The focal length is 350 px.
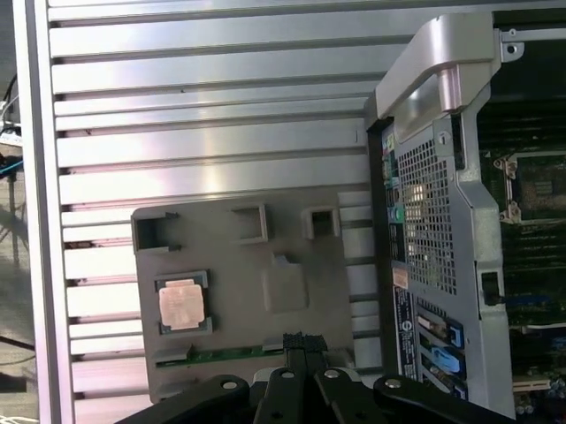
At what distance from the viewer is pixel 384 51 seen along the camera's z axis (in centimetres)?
37.9

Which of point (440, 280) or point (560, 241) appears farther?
point (560, 241)

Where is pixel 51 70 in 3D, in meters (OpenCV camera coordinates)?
(-0.249, -0.157, 0.372)

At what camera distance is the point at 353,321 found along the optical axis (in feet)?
1.23

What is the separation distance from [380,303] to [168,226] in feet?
0.77

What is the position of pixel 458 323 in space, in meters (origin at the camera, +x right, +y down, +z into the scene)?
(0.117, 0.071, 0.230)

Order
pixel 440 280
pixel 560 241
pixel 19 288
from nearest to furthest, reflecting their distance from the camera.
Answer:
1. pixel 440 280
2. pixel 560 241
3. pixel 19 288

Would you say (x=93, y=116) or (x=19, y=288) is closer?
(x=93, y=116)

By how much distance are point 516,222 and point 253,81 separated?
12.37 inches

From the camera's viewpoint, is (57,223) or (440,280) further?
(57,223)

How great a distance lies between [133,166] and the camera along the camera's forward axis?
1.220ft

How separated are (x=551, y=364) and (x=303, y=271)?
0.32 metres

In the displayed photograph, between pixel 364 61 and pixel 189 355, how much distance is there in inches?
14.19

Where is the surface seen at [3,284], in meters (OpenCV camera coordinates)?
(-0.955, 0.234, 1.180)

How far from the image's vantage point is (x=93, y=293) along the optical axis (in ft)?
1.20

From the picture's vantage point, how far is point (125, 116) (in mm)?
372

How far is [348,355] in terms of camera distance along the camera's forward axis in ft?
1.18

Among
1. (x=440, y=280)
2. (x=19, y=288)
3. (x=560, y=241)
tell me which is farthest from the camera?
(x=19, y=288)

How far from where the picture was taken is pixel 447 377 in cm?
25.4

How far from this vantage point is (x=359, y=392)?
101 mm

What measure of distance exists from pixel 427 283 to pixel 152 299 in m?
0.27

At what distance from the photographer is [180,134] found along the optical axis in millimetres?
373

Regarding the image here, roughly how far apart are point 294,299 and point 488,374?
123 mm
